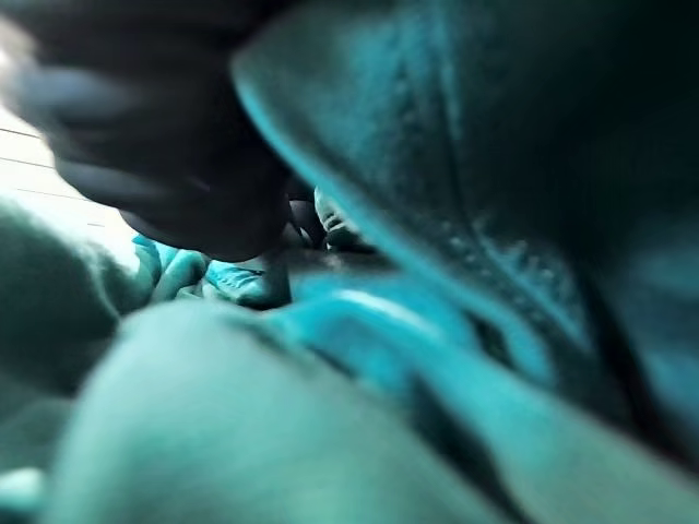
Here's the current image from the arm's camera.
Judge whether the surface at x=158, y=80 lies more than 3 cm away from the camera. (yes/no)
Yes

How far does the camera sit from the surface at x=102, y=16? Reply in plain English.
Estimated at 3.9 cm.

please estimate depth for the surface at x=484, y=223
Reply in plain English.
About 4.7 cm.

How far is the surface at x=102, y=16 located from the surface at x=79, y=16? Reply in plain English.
Straight line: 0.3 cm.

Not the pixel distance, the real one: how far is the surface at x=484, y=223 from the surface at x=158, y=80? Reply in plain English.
It comes to 4.7 cm.

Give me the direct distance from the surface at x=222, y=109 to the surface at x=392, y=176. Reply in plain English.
Somewhere around 2.7 cm.

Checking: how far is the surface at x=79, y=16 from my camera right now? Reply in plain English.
Estimated at 4.0 cm.

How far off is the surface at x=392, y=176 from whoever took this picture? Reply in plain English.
4.8 cm, roughly.

